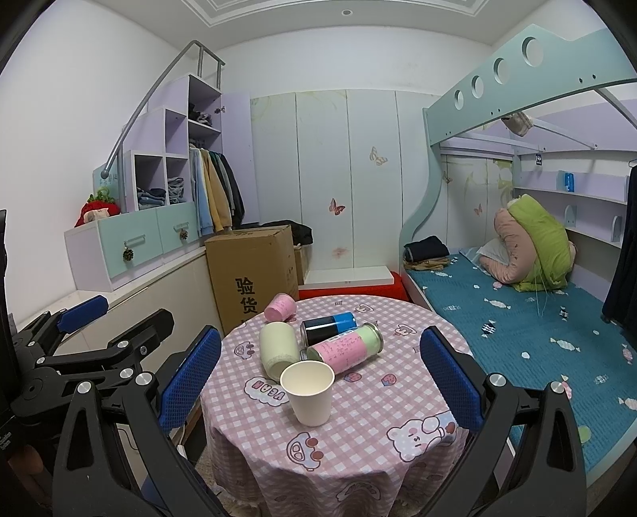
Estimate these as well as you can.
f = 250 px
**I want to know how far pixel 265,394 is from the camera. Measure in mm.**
roughly 378 mm

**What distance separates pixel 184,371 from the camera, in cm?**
roughly 8 cm

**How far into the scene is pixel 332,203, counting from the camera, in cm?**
roughly 187 cm

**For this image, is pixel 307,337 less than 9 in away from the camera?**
nope

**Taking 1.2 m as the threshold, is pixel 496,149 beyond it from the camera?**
yep

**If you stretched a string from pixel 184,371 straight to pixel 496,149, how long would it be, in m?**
roughly 2.35 m

